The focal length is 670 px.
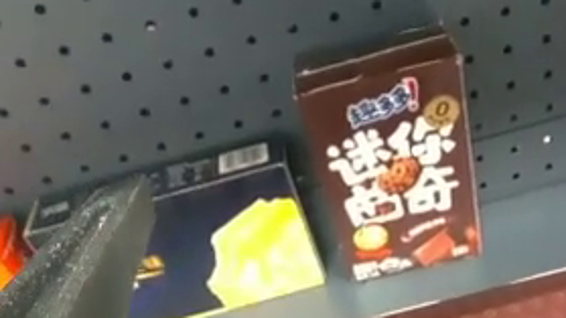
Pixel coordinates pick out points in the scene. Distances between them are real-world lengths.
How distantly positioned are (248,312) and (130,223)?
13.85 inches

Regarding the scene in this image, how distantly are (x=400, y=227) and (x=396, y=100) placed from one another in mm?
92

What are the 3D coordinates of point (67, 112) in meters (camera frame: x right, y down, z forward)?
(-0.123, -0.025, 0.408)

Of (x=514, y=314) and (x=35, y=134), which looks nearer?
(x=514, y=314)

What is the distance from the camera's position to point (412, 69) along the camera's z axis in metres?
0.36

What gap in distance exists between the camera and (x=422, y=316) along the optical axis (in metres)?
0.21

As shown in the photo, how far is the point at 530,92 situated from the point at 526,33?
4.1cm

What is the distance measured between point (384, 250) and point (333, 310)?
0.05m

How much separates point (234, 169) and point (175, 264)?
0.08 m

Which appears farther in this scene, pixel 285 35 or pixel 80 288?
pixel 285 35

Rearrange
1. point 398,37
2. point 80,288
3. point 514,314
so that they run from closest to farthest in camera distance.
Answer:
point 80,288, point 514,314, point 398,37

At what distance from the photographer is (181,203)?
40.4 centimetres

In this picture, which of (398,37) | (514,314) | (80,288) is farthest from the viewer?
(398,37)

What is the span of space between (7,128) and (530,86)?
320 mm

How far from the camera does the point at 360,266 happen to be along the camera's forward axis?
43.6 cm

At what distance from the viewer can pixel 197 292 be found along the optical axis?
444 mm

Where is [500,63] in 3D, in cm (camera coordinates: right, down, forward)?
(13.6, -5.9, 41.4)

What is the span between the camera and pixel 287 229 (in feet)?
1.38

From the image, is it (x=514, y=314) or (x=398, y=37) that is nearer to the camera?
(x=514, y=314)

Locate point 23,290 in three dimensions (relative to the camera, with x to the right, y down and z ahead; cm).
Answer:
(-3.5, 1.8, 9.2)

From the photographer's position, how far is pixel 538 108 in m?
0.43

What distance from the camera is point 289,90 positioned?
41.5 cm

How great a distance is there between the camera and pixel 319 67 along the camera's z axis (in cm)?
37.5
